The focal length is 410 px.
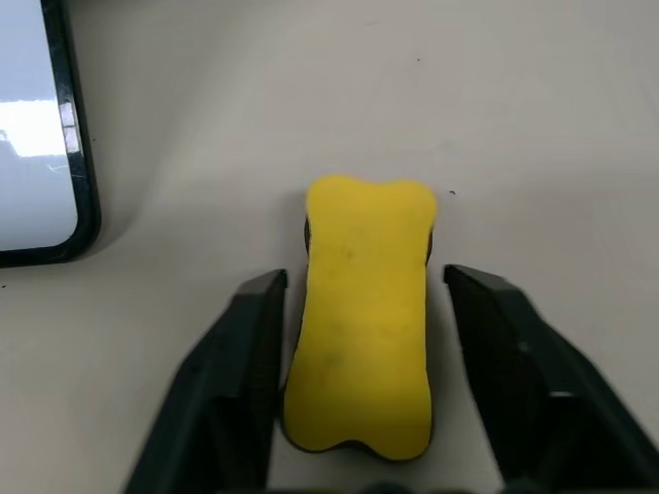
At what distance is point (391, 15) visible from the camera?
0.138 meters

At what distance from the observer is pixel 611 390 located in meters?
0.064

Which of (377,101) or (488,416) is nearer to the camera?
(488,416)

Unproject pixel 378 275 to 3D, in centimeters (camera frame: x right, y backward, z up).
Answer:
(1.3, -9.6, -0.7)

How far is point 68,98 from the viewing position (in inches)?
3.94

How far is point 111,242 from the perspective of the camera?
0.109 m

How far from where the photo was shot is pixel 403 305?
9.4 centimetres

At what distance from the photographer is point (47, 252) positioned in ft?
0.337

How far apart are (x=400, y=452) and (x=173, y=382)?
49 millimetres

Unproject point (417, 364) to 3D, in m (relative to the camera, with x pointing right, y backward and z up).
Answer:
(0.021, -0.090, -0.026)

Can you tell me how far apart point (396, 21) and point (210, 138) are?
7.6 centimetres

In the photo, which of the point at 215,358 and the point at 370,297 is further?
the point at 370,297

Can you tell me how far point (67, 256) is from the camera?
0.104 meters

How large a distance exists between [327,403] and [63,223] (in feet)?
0.262

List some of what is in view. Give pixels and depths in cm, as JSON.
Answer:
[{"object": "eraser", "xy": [367, 308], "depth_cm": 9.4}]

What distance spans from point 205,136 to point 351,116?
0.045 m

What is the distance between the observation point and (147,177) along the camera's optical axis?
0.115m

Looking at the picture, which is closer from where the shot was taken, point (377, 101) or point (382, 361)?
point (382, 361)
